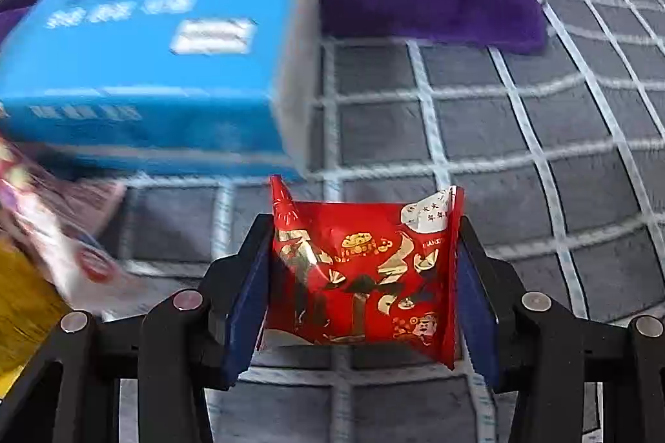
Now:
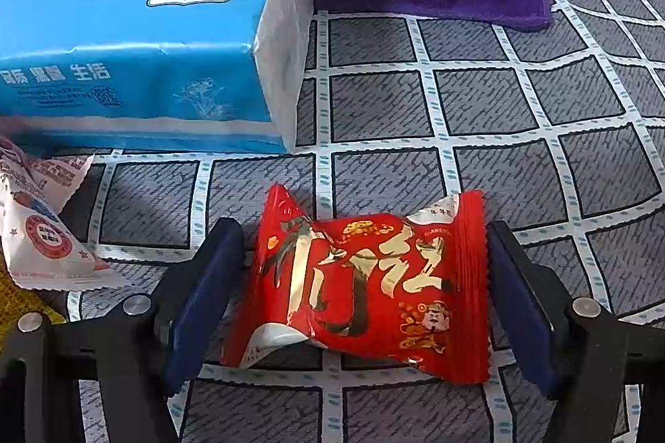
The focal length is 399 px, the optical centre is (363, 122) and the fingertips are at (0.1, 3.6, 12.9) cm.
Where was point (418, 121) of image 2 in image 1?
[418, 147]
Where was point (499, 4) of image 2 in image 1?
[496, 29]
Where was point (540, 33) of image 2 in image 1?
[534, 57]
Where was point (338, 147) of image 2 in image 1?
[346, 173]
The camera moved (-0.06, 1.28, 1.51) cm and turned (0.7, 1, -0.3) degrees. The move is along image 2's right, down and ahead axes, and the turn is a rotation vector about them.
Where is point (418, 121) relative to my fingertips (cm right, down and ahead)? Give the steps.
Same point in image 1: (418, 147)
Lens distortion: small
Corrected for the turn = (418, 147) rotated by (-0.7, -1, 0.3) degrees = (411, 152)
Disparity in y = 152 - 121 = 31 px
Pixels from centre = 152 - 122 = 30 px
Depth = (focal length × move down - pixels from centre × move ahead) / disparity = (399 × 1.28 - 30 × 1.51) / 31 = (510.72 - 45.3) / 31 = 465.42 / 31 = 15.0 cm
Right of the camera = (x - centre x) × depth / focal length = (418 - 363) × 15.0 / 399 = 2.1 cm
Down from the camera = (y - centre y) × depth / focal length = (121 - 122) × 15.0 / 399 = 0.0 cm
From the fingertips = (right, down, depth) - fingertips = (2.1, 0.0, 15.0) - (0.1, 3.6, 12.9) = (2.0, -3.6, 2.1) cm
Between the fingers? no
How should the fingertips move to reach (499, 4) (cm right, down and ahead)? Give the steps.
Same point in image 1: (496, 29)
Lens distortion: too large to triangulate
Estimated depth ≈ 18.1 cm
Right of the camera ≈ 6.7 cm
Down from the camera ≈ -5.8 cm
From the fingertips = (right, down, depth) - fingertips = (6.7, -5.8, 18.1) - (0.1, 3.6, 12.9) = (6.6, -9.4, 5.2) cm
Between the fingers? no
